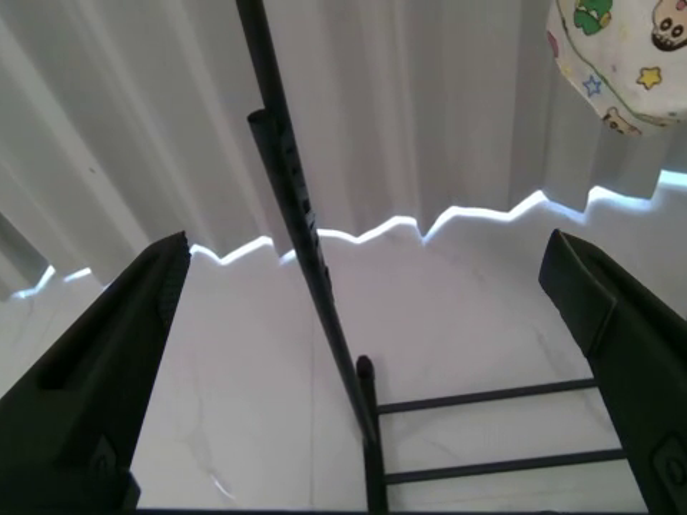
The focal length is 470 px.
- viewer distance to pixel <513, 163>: 116.7cm
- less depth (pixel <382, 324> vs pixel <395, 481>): Pixel <395, 481>
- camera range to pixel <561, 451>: 86.2cm
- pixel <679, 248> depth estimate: 112.8cm
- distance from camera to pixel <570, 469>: 83.6cm
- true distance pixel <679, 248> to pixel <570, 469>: 63.6cm
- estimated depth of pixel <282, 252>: 128.4cm
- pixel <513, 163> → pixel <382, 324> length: 51.4cm
